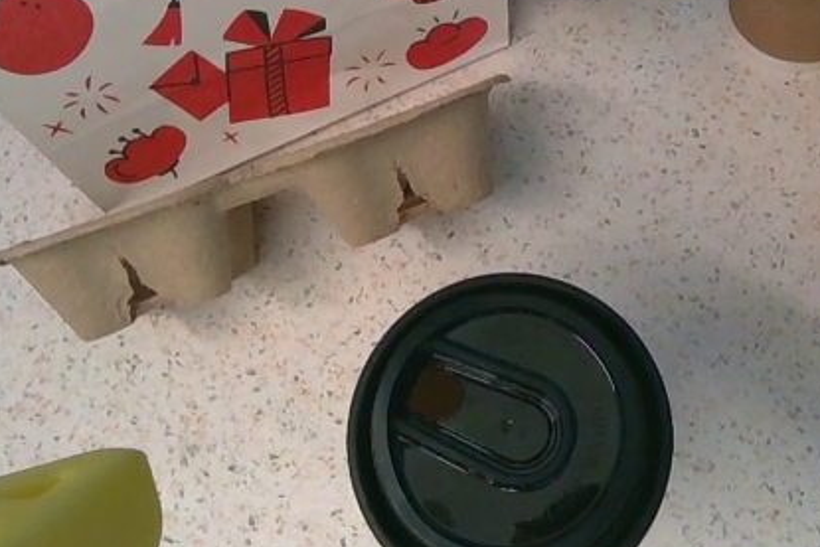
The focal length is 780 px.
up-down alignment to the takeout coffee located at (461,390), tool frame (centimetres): 7 down
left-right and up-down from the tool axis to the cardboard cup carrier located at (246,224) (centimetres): 11 left, then 8 down
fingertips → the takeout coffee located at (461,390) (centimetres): 12
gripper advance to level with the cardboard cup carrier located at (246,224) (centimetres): 22
